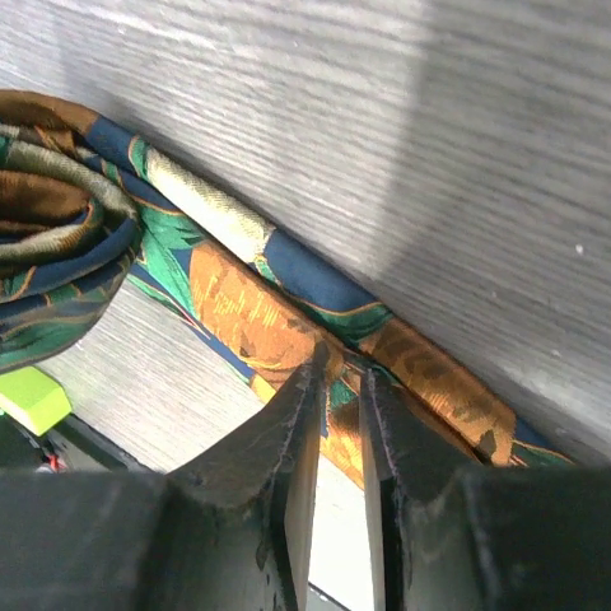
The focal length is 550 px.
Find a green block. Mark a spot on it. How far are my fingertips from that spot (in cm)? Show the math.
Where the fingertips would meet: at (338, 379), depth ≈ 14.9 cm
Green block: at (21, 391), depth ≈ 31.7 cm
Forward = object depth − fingertip depth = 31.7 − 14.9 = 16.8 cm
Right of the fingertips ≈ -18.8 cm
Down from the fingertips ≈ 2.8 cm
Straight-line distance = √(forward² + right² + down²) = √(16.8² + (-18.8)² + 2.8²) = 25.4 cm
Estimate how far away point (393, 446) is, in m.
0.091
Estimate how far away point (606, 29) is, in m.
0.076
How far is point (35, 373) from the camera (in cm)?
32.6
